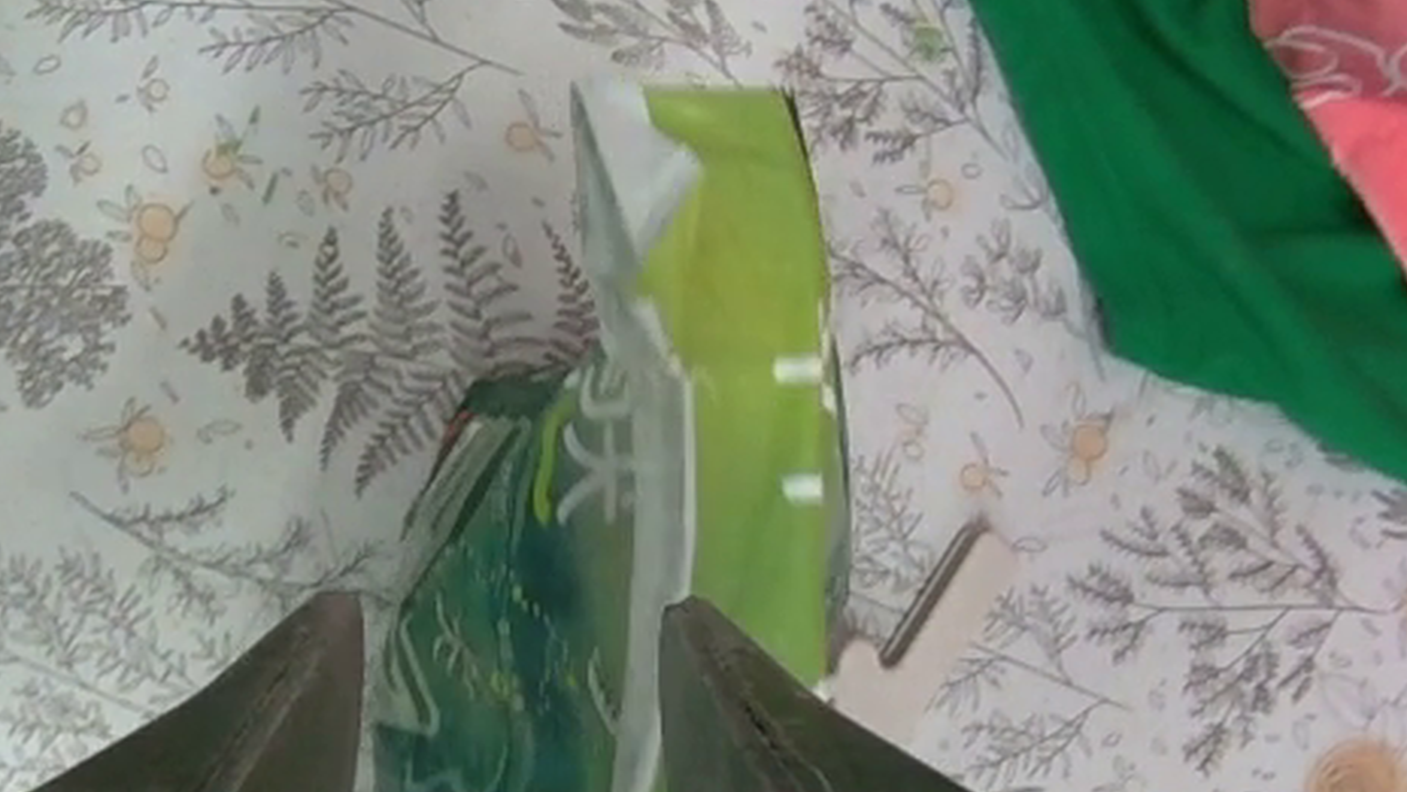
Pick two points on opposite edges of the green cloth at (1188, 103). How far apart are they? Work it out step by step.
Physical size ≈ 8.2 cm
Opposite edges: (1046, 174), (1269, 64)
Size in pixels = √((1269 − 1046)² + (174 − 64)²) = 249 px
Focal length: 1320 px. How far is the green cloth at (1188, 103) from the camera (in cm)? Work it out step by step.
Distance from the camera = focal length × physical size ÷ size in pixels = 1320 × 8.2 ÷ 249 = 43.5 cm
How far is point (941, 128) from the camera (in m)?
0.413
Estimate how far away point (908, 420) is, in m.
0.410
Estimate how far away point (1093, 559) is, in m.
0.422
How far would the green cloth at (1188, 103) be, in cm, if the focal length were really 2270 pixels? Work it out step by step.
Distance from the camera = focal length × physical size ÷ size in pixels = 2270 × 8.2 ÷ 249 = 74.8 cm
